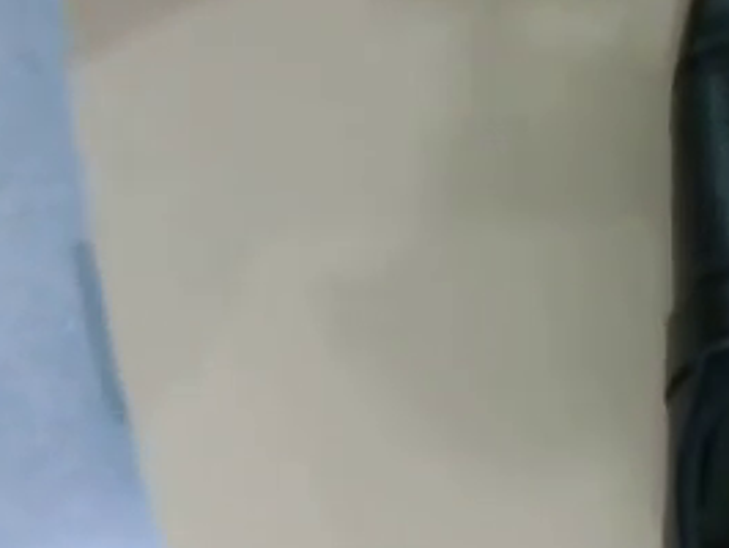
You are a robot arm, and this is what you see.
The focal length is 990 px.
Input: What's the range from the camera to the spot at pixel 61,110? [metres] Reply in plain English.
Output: 1.331 m or so.
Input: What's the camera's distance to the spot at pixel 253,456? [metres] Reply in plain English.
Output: Its depth is about 0.414 m.
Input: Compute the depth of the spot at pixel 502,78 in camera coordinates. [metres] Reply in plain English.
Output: The depth is 0.348 m.
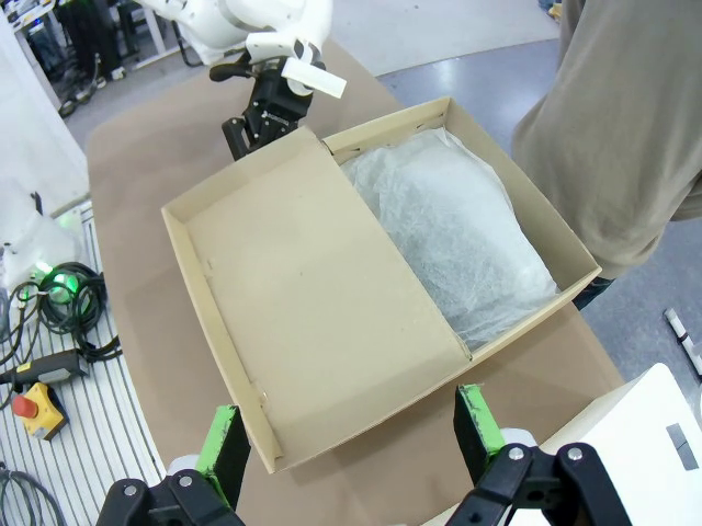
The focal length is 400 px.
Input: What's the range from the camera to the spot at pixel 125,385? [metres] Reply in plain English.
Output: 0.563 m or so.
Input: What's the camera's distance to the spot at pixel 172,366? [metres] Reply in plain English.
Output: Its depth is about 0.517 m.
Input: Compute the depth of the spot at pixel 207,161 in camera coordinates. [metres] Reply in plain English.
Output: The depth is 0.680 m.
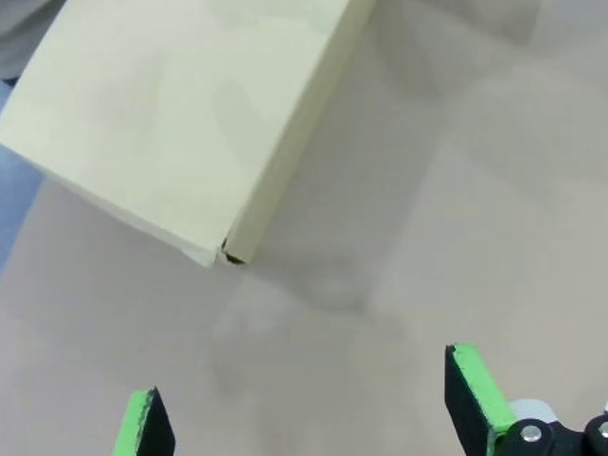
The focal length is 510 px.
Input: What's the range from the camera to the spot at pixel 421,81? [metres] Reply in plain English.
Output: 0.476 m or so.
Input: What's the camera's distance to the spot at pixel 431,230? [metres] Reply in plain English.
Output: Its depth is about 0.454 m.
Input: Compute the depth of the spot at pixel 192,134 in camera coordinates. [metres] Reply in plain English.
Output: The depth is 0.346 m.
